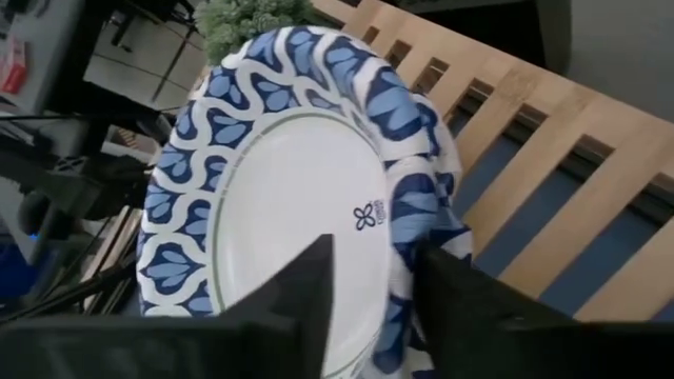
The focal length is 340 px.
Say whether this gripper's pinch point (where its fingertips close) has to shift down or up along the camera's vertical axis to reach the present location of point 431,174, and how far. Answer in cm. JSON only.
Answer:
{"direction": "up", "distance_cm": 2.4}

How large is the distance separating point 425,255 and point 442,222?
19mm

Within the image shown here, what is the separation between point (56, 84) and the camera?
2.261ft

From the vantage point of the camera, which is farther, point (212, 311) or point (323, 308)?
point (212, 311)

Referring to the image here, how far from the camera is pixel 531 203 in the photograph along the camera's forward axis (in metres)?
0.135

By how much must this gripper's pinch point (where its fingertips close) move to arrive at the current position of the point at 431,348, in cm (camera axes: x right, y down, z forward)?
(1.3, 2.2, -2.3)

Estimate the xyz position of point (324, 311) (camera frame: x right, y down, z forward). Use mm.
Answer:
(-4, 30, 85)

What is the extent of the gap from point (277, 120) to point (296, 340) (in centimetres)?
14.0

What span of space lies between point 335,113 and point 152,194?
113 mm

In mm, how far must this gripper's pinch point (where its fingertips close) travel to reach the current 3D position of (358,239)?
38

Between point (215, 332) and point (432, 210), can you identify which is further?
point (432, 210)

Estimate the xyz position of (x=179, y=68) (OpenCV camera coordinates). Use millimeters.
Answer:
(-983, -755, 2068)

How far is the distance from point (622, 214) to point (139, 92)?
2.678 meters

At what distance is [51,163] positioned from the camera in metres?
0.448

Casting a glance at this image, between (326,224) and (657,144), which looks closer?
(657,144)

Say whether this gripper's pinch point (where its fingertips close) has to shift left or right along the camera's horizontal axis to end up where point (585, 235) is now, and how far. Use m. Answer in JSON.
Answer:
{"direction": "right", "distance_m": 0.076}

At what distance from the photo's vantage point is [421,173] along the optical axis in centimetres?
10.0

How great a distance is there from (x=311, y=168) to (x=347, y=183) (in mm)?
25

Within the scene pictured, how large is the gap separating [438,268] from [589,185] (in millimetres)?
81

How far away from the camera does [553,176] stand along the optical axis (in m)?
0.132

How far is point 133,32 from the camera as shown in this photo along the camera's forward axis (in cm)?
252.0

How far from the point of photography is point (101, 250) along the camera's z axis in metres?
0.691

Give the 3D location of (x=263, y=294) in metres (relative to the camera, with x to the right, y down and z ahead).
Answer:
(-0.015, 0.020, 0.067)

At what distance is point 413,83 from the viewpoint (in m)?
0.171

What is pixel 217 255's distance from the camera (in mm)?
192

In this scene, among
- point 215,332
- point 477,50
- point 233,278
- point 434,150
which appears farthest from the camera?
point 233,278

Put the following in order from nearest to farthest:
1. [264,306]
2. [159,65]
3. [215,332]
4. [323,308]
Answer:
[215,332]
[264,306]
[323,308]
[159,65]
